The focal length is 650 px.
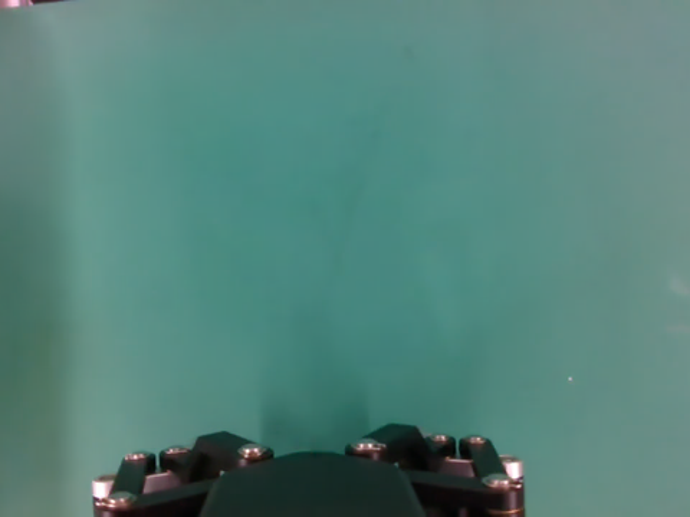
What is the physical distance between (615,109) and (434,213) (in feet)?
0.302

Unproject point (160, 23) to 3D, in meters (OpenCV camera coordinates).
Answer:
(-0.086, -0.109, 0.302)

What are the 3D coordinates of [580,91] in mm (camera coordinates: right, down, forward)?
(105, -75, 298)

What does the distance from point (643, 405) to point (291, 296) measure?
16.2cm

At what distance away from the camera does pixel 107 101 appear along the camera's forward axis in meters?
0.300

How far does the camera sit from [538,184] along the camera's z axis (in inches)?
11.64

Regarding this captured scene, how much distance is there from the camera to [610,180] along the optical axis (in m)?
0.295

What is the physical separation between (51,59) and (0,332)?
0.426ft

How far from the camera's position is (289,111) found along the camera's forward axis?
0.299 meters

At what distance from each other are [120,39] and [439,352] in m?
0.207

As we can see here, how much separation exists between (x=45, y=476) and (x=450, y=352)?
193 millimetres

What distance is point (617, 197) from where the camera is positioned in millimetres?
295

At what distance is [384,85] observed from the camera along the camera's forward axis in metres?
0.299

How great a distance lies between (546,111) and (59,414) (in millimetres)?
261

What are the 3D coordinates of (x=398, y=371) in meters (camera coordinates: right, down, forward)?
(0.024, 0.051, 0.292)

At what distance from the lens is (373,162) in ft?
0.975

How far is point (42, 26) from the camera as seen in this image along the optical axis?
0.992ft

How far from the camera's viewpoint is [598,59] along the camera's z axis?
298 mm
